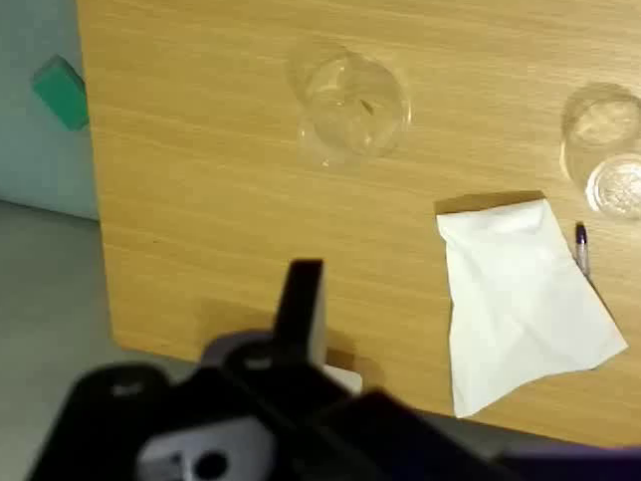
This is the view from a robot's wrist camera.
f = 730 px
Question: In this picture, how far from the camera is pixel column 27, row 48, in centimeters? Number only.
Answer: 103.3

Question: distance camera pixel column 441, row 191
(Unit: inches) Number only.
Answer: 25.0

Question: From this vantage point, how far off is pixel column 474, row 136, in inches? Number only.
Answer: 23.7

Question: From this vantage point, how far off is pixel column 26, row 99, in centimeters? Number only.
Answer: 107.9

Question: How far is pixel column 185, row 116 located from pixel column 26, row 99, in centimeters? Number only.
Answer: 50.1

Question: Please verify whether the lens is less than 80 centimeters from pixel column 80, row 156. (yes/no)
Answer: no

